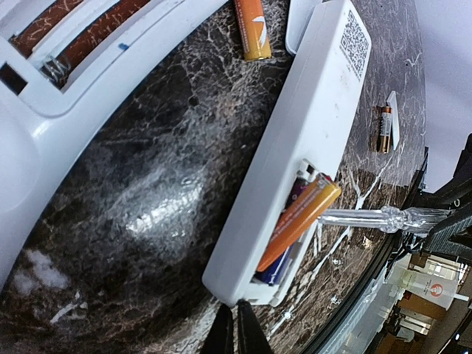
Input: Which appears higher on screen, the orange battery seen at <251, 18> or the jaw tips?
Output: the orange battery seen at <251, 18>
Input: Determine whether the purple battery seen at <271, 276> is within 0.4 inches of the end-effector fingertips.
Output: no
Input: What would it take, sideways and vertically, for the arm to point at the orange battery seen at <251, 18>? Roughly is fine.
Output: right by 0 inches, up by 4 inches
